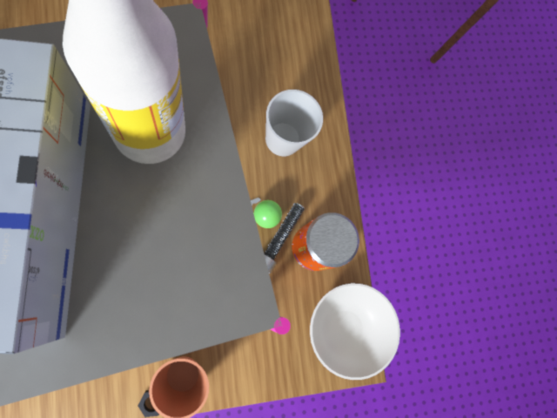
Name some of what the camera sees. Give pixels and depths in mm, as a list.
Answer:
- can (325, 242): 616 mm
- cup (179, 388): 653 mm
- bolt (282, 235): 697 mm

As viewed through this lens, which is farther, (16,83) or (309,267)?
(309,267)

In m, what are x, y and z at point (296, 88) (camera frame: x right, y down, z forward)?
(0.030, -0.201, 0.769)

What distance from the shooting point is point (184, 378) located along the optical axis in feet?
2.16

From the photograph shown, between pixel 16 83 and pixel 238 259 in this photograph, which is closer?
pixel 16 83

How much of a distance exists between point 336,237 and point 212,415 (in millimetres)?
1019

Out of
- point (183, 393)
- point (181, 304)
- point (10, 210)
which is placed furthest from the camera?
point (183, 393)

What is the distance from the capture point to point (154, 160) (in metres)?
0.38

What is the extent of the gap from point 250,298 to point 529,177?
1.67 meters

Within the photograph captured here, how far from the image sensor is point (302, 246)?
25.30 inches

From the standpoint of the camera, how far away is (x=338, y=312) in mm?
709

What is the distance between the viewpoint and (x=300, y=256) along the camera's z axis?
672 mm

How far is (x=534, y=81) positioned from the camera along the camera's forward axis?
5.935ft

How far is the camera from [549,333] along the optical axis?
5.344 ft

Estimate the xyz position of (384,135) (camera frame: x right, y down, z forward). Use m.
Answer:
(0.381, -0.265, 1.663)

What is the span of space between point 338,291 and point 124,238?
396 millimetres

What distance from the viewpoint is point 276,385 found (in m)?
0.68

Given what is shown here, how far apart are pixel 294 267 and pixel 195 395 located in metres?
0.23
